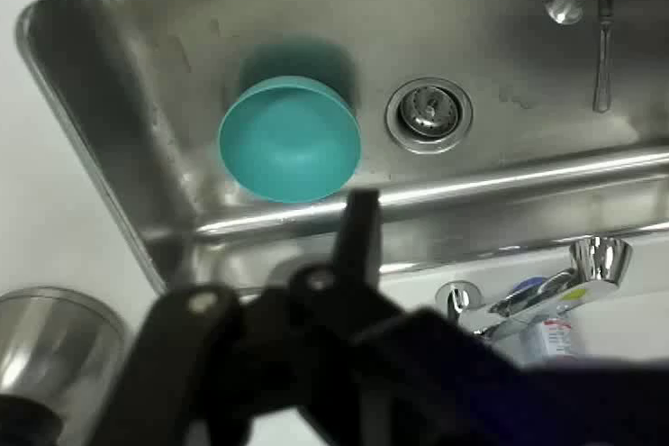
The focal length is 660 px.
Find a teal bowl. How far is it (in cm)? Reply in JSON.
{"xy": [288, 130], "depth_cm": 85.0}
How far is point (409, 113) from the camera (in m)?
0.866
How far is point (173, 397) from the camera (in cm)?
8.7
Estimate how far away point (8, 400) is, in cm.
70.0
